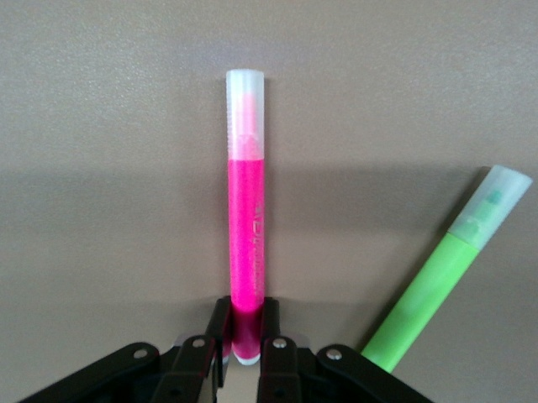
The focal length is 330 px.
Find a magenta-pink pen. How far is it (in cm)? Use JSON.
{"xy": [244, 83], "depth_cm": 12.4}
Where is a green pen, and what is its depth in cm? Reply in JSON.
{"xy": [503, 186], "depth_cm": 13.4}
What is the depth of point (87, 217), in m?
0.151
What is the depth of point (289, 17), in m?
0.132
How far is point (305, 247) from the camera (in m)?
0.152
